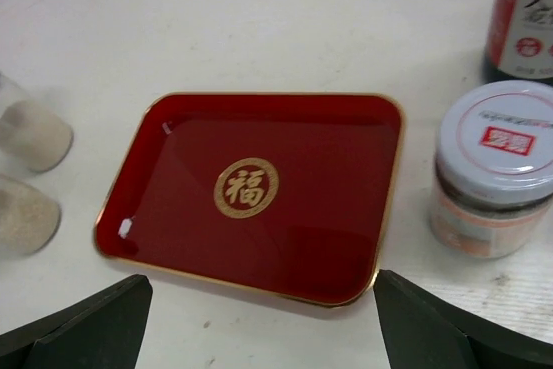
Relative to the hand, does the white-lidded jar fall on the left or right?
Right
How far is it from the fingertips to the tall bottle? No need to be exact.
Roughly 22 cm
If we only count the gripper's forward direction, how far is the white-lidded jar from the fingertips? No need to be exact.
Roughly 5 cm
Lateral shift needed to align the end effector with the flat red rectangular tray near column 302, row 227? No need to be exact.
Right 3 cm
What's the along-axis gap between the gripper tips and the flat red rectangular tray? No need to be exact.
Roughly 11 cm
